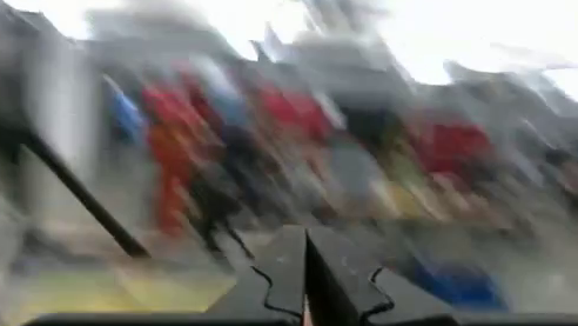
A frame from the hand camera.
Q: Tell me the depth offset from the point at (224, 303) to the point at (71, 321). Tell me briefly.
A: Approximately -2.8 centimeters.
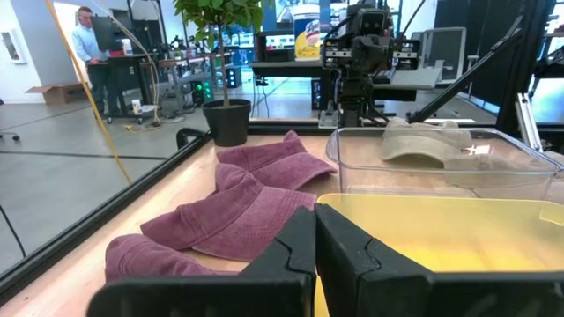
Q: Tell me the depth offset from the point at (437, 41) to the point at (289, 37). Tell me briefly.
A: Approximately -238.9 centimeters.
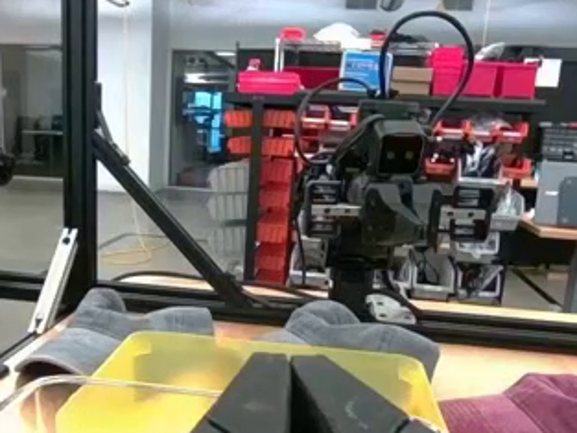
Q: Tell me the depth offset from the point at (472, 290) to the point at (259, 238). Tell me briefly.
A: Approximately 41.7 centimeters.
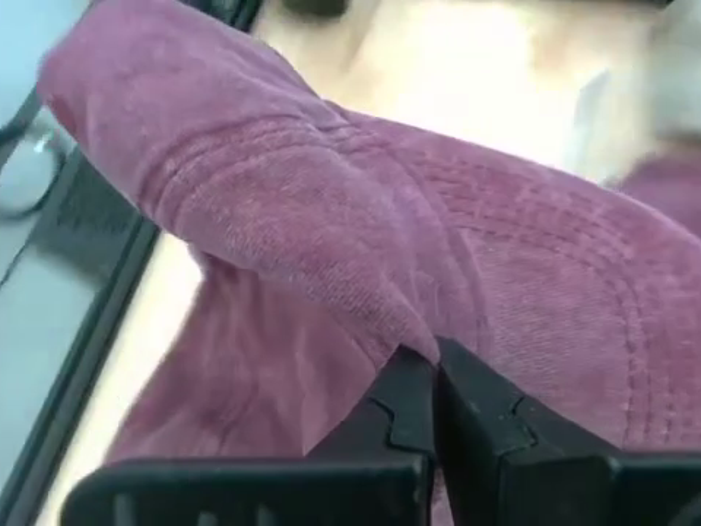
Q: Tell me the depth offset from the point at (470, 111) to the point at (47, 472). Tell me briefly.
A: Approximately -13.2 centimeters.
